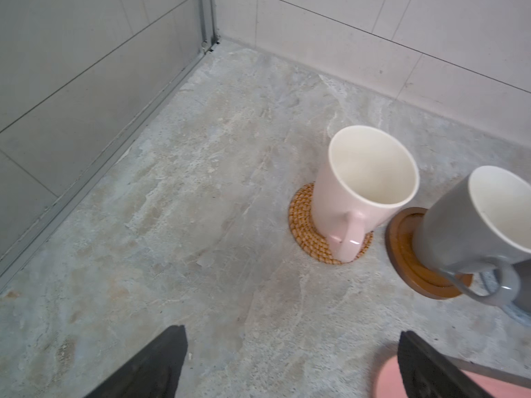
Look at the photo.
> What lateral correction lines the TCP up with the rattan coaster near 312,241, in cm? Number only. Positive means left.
-2.5
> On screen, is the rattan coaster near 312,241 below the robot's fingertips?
no
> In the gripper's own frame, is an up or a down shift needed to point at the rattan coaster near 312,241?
down
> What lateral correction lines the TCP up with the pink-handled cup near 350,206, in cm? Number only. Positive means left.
-5.0
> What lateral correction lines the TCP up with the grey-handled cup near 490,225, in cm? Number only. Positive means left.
-16.2
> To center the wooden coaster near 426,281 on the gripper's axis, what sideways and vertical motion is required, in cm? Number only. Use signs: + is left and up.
(-15.7, -10.6)
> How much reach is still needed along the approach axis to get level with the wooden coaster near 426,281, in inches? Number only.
5.4
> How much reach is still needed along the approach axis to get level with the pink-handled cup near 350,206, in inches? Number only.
4.2
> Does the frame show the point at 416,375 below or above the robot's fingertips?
below
